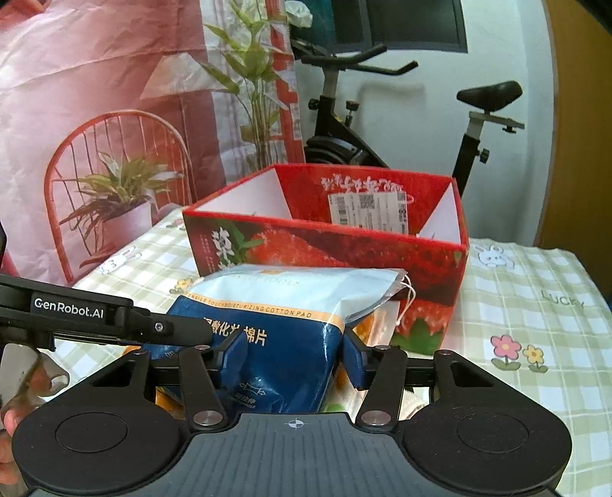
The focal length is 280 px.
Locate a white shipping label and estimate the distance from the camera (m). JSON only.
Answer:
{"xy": [367, 208], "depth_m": 0.441}

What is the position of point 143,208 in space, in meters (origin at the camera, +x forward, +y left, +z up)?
(0.645, 0.382, 0.150)

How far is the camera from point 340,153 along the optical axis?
3.521 feet

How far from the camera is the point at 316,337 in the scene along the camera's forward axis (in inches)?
5.12

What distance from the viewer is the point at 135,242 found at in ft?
1.881

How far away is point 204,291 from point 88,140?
22.51 inches

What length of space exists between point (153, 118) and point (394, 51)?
3.489 ft

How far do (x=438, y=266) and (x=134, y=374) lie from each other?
0.216 meters

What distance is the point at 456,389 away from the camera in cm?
6.4

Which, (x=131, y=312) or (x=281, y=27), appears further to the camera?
(x=281, y=27)

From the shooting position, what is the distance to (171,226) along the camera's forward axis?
2.031 ft

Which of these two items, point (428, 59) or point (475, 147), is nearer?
point (475, 147)

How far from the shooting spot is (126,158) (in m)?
0.563

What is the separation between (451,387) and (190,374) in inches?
2.92

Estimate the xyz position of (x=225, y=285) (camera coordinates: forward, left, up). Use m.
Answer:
(0.185, 0.045, -0.011)

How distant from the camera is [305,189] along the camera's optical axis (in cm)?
47.6

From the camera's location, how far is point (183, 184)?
722 millimetres

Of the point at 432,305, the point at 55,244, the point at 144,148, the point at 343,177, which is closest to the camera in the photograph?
the point at 432,305
